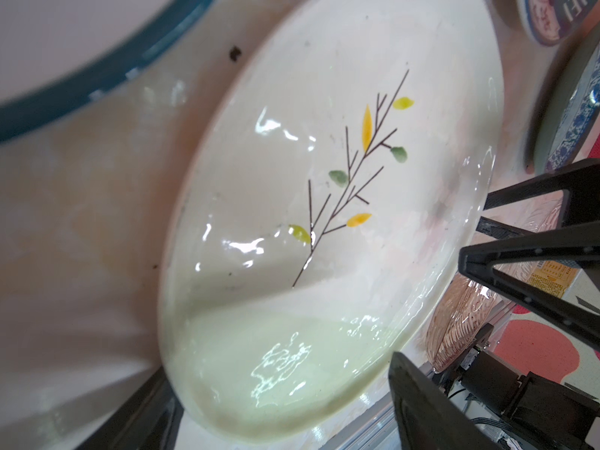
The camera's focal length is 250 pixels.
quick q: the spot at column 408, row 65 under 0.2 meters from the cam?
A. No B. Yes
B
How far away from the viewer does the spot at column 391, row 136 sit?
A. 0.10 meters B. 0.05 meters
A
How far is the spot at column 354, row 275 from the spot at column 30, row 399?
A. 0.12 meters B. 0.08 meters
A
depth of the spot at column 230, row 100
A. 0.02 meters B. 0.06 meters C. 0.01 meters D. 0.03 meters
B
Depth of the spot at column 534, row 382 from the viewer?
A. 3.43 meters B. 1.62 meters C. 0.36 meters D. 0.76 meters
C
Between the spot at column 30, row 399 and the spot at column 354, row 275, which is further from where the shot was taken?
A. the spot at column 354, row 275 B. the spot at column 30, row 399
A
